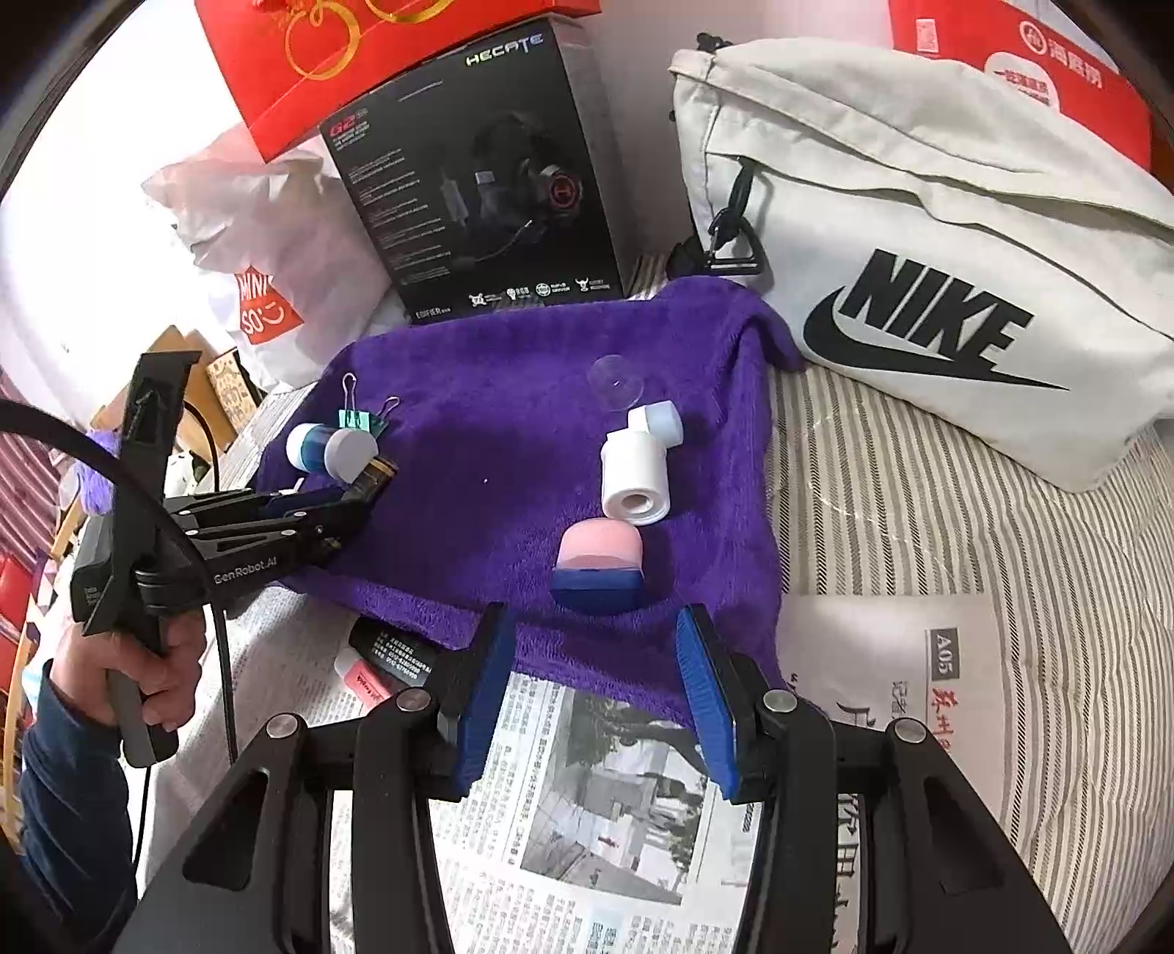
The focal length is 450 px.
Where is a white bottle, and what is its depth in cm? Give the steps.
Pixel: (635, 478)
Endpoints: (602, 477), (667, 477)
Apparent size = 667 − 602 = 65 px
True size ≈ 2.7 cm
Distance = focal length × true size / apparent size = 450 × 2.7 / 65 = 18.7 cm
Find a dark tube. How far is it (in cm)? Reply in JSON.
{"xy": [389, 650], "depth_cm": 18.2}
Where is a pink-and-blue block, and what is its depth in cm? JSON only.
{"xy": [599, 562], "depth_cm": 17.2}
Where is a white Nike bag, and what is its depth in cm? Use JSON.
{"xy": [932, 272], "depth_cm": 13.8}
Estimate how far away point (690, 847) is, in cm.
12.0
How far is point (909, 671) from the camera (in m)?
0.130
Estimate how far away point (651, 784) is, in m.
0.138
